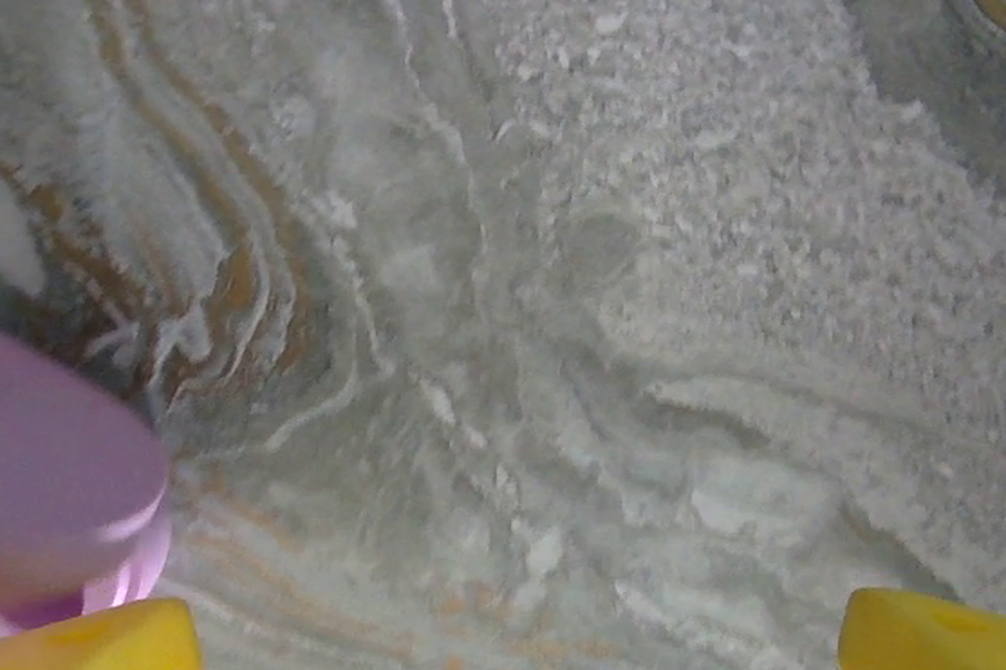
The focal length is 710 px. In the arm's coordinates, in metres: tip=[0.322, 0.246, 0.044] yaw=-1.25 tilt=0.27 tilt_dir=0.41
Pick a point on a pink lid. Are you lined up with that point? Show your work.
Pink lid: at (24, 472)
Where the gripper would land: (523, 542)
Offset right in the picture ~ -0.054 m
Offset up in the picture ~ 0.027 m
Picture right, in the arm's axes = (cos(yaw), sin(yaw)) = (cos(-1.25), sin(-1.25)) = (0.315, -0.949)
Picture up, in the arm's axes = (-sin(yaw), cos(yaw)) = (0.949, 0.315)
Move = offset right * picture right + offset up * picture up = -0.054 * (0.315, -0.949) + 0.027 * (0.949, 0.315) = (0.009, 0.060) m
New position = tip + move = (0.322, 0.246) + (0.009, 0.060) = (0.331, 0.306) m
Length of the move = sqrt(0.009**2 + 0.060**2) = 0.061 m
Lined up (within 0.02 m)? 0.061 >= 0.02, so no
